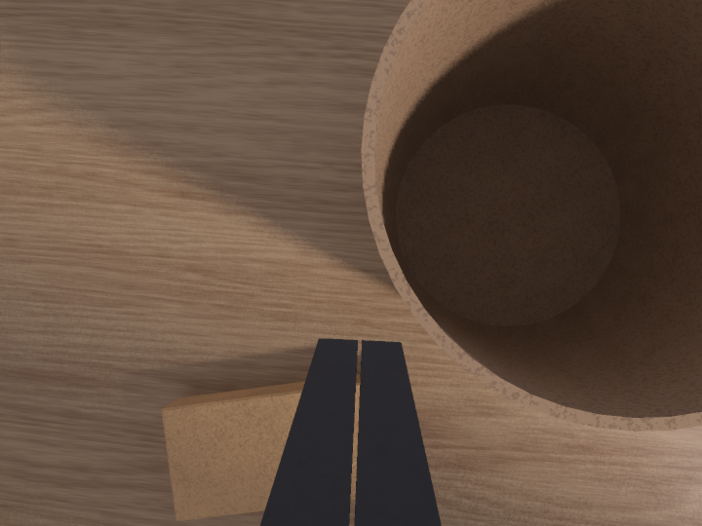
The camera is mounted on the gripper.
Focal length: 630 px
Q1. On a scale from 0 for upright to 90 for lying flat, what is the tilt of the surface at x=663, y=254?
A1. 3°

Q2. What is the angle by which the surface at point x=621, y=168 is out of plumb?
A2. 5°

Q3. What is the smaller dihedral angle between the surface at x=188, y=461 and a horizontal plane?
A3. 0°

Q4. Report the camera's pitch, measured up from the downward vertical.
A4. 4°

